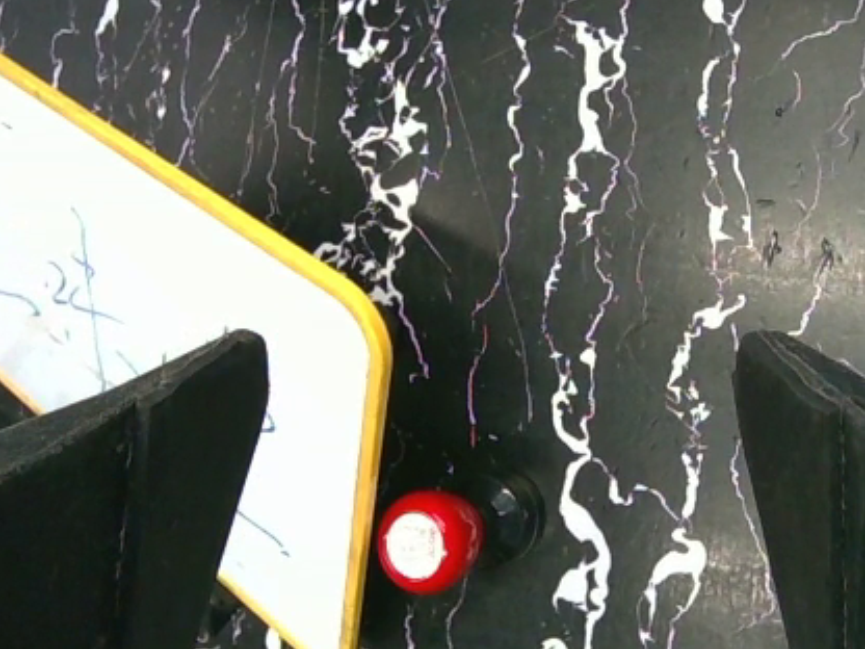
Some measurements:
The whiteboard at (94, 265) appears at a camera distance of 32.7 centimeters.
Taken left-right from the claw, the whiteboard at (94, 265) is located 17.2 centimeters to the left.
